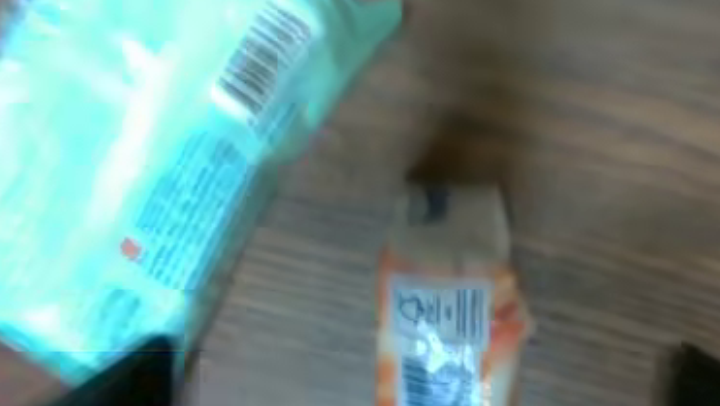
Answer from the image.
If the orange packet located at (457, 323) were nudged slightly to the right in the image, would the gap between it and the teal plastic packet located at (181, 41) in the photo shrink? Format: JSON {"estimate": "no"}
Approaching the orange packet located at (457, 323) to sweep it apart from the barcode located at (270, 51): come at it from the left or right, in camera terms? Format: JSON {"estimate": "left"}
